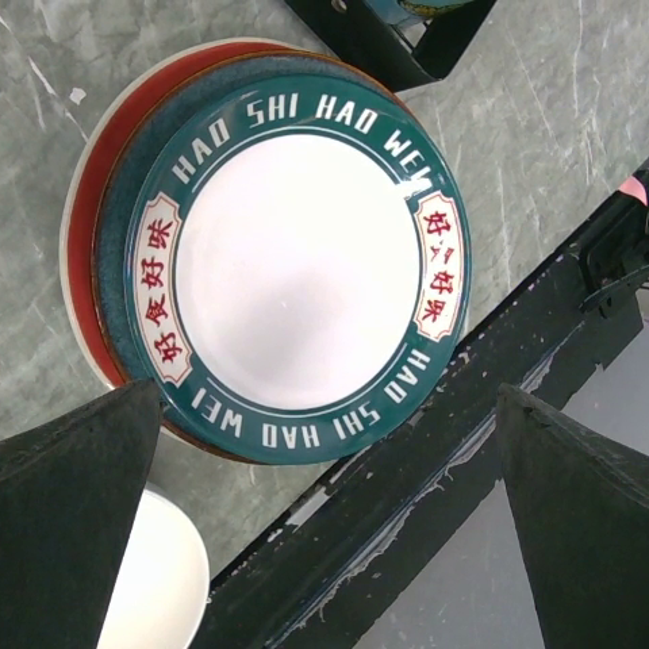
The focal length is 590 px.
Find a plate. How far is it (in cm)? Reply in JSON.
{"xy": [296, 287], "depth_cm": 31.7}
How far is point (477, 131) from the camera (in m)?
0.402
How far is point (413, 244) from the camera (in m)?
0.348
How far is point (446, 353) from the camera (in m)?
0.357
